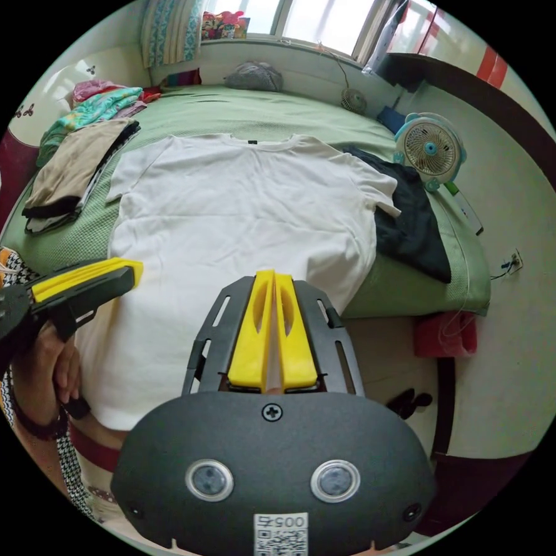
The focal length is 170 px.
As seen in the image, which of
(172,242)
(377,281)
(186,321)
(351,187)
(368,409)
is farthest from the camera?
(351,187)

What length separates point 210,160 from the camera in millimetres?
300

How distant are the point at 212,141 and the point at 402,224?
0.481 meters

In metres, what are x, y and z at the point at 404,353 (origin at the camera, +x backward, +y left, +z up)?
(-0.714, -0.661, -0.392)

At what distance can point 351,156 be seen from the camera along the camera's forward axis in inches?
14.10

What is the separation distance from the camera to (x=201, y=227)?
240 millimetres

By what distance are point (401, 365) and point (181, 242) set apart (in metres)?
1.019

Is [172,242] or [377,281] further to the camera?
[377,281]

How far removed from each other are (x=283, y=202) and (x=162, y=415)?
0.303 m

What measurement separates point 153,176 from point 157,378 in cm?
36.0

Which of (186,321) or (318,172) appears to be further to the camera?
(318,172)

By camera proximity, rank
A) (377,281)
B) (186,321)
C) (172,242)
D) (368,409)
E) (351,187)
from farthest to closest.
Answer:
(351,187) > (377,281) > (172,242) > (186,321) > (368,409)

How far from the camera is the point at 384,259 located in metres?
0.272

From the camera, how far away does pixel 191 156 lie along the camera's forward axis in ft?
0.974

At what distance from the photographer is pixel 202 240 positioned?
0.761 ft

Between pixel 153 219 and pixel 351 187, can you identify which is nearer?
pixel 153 219

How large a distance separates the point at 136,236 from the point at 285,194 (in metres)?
0.265

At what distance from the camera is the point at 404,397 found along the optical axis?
2.015ft

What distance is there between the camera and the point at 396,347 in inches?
28.29

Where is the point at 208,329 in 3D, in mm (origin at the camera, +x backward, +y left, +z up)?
(-77, 33, -24)

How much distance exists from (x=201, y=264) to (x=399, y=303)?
0.363m

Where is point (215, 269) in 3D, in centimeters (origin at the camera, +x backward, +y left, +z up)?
(-21.6, 8.1, 1.1)

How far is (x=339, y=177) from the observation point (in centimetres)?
34.1
